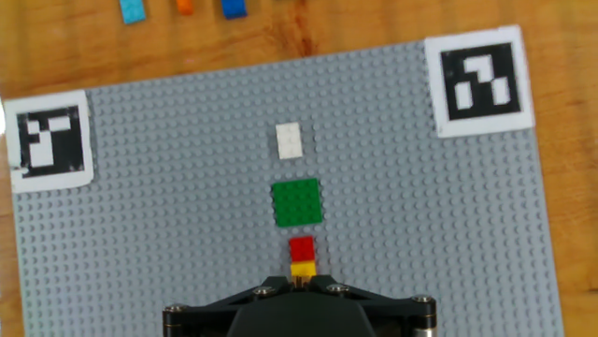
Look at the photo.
- Which side of the small yellow brick at <302, 268> is the inner side, facing the baseplate at <150, 239>, in the image, left or right?
- left
- Asked which side of the small yellow brick at <302, 268> the baseplate at <150, 239> is on, which answer would be a lie, right or left?
- right
